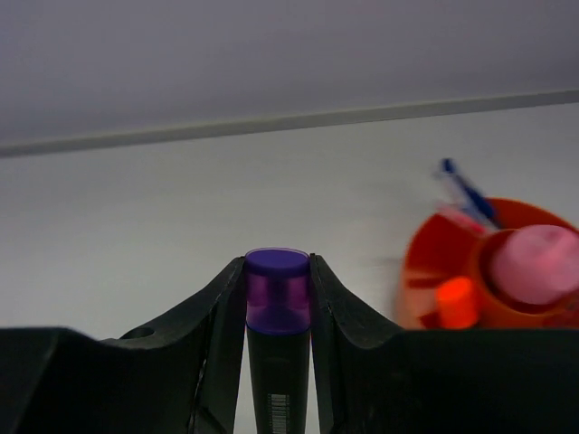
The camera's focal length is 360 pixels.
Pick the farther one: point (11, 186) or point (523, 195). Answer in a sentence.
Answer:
Depth comparison of point (11, 186) and point (523, 195): the farther is point (11, 186).
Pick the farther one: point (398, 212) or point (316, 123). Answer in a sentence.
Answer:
Depth comparison of point (398, 212) and point (316, 123): the farther is point (316, 123).
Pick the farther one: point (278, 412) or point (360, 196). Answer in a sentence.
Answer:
Depth comparison of point (278, 412) and point (360, 196): the farther is point (360, 196).
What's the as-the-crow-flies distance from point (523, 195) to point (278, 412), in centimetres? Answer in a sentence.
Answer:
The estimated distance from point (278, 412) to point (523, 195) is 37.6 centimeters.
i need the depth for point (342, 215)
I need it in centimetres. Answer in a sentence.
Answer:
The camera sees point (342, 215) at a depth of 41.7 centimeters.
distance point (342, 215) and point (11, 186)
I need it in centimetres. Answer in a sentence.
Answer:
The segment joining point (342, 215) and point (11, 186) has a length of 48.5 centimeters.
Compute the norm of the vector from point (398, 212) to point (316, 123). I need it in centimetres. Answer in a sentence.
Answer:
Point (316, 123) lies at a distance from point (398, 212) of about 18.3 centimeters.
